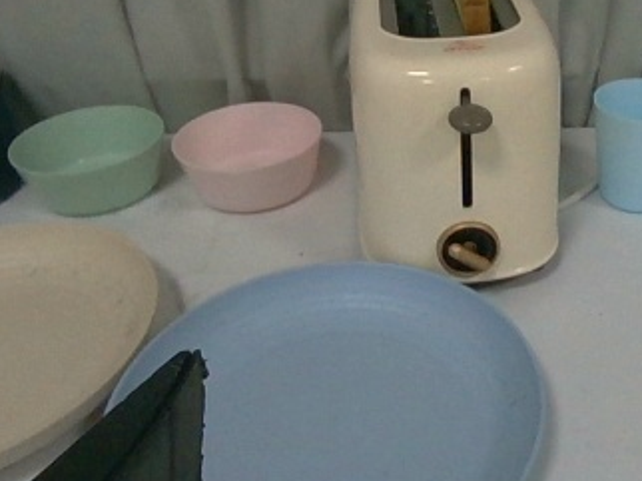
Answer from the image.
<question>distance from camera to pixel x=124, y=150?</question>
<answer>70.7 centimeters.</answer>
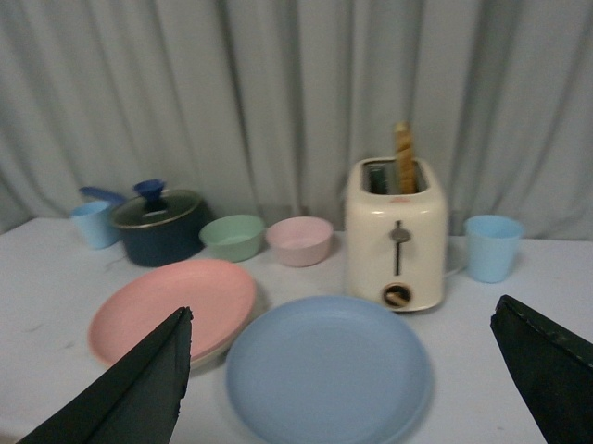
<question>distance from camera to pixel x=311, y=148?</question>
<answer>63.4 centimeters.</answer>
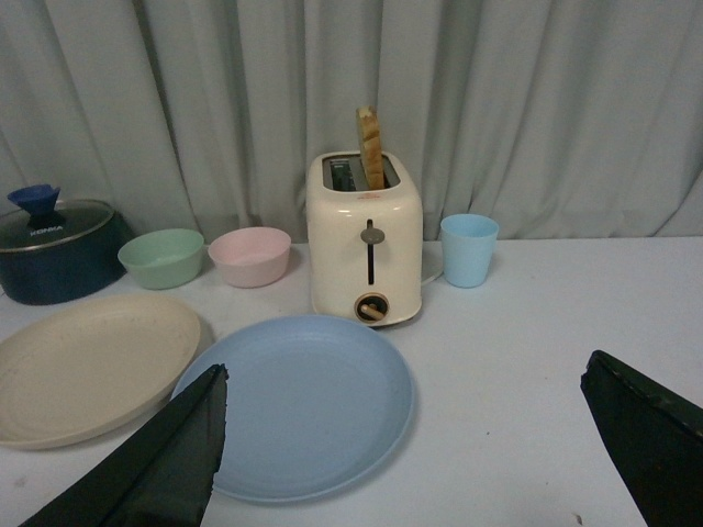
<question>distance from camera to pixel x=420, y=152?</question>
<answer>61.3 centimeters.</answer>
